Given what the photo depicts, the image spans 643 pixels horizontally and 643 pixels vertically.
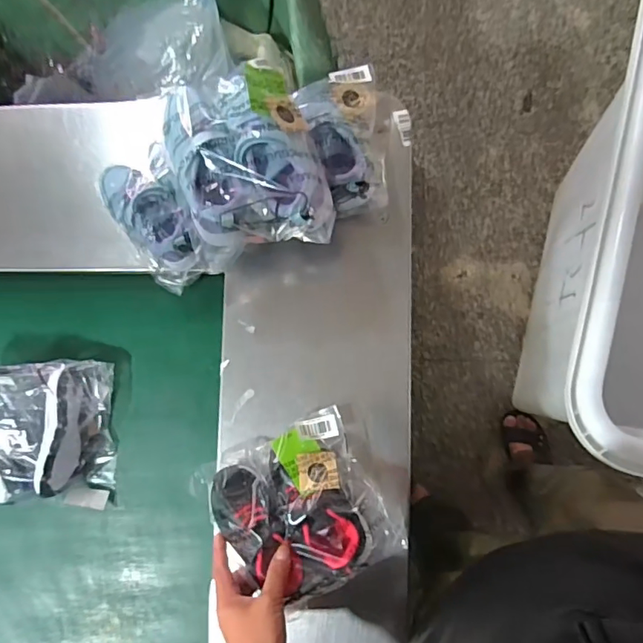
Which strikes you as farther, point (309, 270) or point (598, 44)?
point (598, 44)

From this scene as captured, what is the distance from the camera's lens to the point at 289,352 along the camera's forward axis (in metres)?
0.67

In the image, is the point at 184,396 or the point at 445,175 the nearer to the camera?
the point at 184,396

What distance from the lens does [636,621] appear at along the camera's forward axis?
1.105 feet

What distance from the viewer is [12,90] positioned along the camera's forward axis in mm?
1162

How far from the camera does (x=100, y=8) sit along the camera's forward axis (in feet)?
3.66

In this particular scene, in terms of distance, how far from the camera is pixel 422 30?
148.0 centimetres

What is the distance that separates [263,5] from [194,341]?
2.594 feet

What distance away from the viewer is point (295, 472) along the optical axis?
1.927ft

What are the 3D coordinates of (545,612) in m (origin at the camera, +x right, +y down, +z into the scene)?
(0.167, 0.217, 0.376)

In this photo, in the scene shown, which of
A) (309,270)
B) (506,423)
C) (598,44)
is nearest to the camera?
(309,270)

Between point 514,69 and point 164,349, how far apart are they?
48.77 inches

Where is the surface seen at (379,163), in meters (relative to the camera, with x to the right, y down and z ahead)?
(0.075, -0.203, 0.686)

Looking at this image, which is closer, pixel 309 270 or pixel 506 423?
pixel 309 270

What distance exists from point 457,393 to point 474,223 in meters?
0.45

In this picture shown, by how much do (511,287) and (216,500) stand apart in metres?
1.01

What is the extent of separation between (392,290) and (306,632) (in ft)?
1.43

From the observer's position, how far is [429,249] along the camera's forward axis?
1.40 metres

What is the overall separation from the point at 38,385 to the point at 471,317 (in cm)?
102.3

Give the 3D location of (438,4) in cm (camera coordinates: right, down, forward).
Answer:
(32.3, -87.1, 148.3)

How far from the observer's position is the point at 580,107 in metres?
1.39

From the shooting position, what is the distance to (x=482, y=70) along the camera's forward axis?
1.44 meters

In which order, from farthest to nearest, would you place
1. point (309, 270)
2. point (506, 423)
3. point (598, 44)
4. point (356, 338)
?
point (598, 44) → point (506, 423) → point (309, 270) → point (356, 338)
